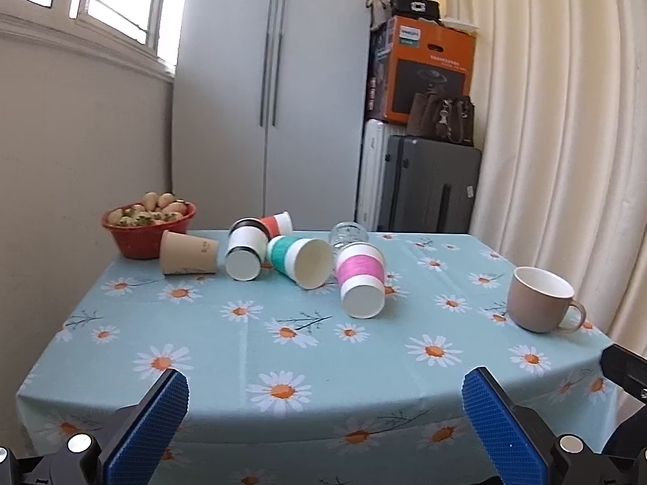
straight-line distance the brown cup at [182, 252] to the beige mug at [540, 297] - 0.515m.
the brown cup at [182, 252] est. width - 0.060m.
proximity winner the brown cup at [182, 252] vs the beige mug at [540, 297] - The beige mug.
